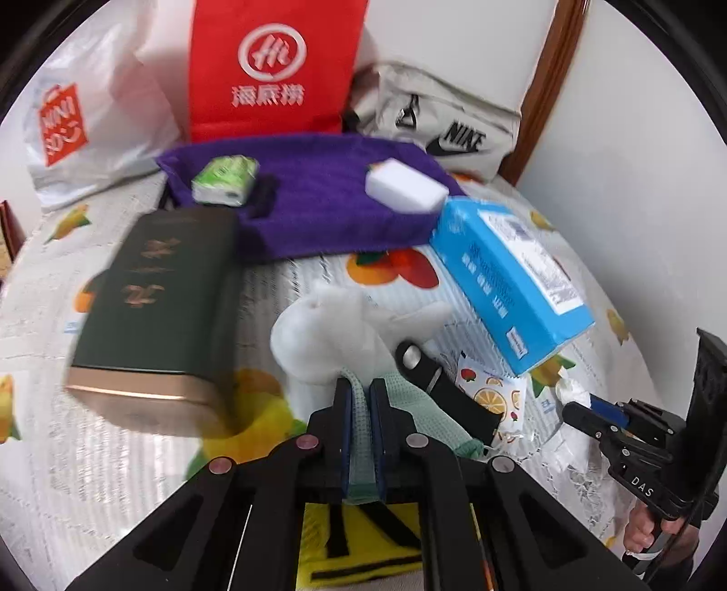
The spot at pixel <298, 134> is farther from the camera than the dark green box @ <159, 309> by 21cm.
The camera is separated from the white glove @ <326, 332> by 12cm.
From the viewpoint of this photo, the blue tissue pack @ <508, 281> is 18cm away.
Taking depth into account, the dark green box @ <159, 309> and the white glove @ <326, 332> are 7cm apart.
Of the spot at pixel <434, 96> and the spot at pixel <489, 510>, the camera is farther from the spot at pixel <434, 96>.
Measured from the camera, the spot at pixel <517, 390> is 19cm away.
